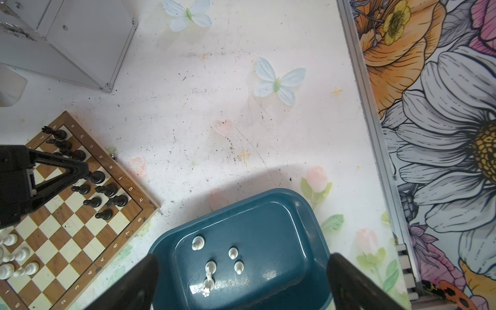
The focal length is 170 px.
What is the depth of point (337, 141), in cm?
34.0
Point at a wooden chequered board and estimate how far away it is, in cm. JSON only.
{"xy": [73, 242], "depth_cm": 27.6}
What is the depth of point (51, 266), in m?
0.27
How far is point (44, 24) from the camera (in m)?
0.22
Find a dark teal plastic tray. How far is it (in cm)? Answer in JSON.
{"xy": [269, 224], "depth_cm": 30.4}
